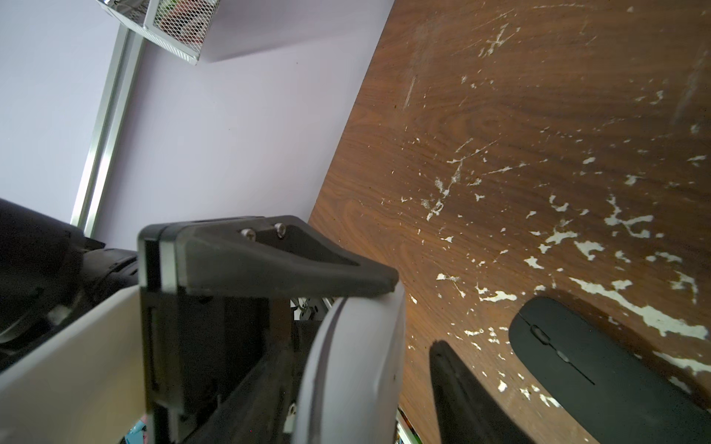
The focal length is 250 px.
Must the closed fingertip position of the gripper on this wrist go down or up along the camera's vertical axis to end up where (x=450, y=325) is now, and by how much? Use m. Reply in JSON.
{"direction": "down", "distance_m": 0.060}

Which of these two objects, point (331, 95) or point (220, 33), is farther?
point (331, 95)

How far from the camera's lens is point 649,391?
0.150 m

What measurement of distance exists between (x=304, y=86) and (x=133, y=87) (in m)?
0.294

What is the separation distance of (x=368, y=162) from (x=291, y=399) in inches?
15.18

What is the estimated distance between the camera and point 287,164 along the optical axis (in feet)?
1.895

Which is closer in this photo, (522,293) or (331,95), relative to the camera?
(522,293)

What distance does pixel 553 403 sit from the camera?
0.196m

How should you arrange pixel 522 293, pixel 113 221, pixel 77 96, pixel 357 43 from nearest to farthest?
1. pixel 522 293
2. pixel 77 96
3. pixel 113 221
4. pixel 357 43

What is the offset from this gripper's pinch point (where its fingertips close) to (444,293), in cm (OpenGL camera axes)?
(10.0, -3.2, -19.0)

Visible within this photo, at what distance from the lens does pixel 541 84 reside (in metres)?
0.256

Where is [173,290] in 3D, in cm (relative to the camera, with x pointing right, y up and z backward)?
(-6.7, -2.6, -9.2)

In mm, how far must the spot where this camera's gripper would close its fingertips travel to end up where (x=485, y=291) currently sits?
205

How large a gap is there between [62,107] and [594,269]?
27.74 inches

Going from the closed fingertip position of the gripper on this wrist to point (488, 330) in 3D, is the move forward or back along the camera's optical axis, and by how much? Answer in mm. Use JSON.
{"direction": "forward", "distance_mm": 147}

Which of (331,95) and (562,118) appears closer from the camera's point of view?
(562,118)

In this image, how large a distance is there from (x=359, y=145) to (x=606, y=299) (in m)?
0.410

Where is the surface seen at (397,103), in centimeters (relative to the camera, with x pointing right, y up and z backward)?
(7.1, 18.3, -43.4)

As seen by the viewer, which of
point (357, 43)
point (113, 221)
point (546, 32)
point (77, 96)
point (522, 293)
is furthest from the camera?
point (357, 43)

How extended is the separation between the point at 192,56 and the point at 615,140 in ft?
1.559

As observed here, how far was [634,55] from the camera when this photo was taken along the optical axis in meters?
0.205

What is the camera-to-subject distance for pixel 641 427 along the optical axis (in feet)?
0.487

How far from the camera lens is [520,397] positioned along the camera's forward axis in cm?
21.2

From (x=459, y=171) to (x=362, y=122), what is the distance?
26.5 cm

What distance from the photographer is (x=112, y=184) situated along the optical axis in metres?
0.449

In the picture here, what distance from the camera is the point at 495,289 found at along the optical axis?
246mm

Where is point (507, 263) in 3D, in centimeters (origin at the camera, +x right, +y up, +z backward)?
(14.7, -4.3, -24.3)
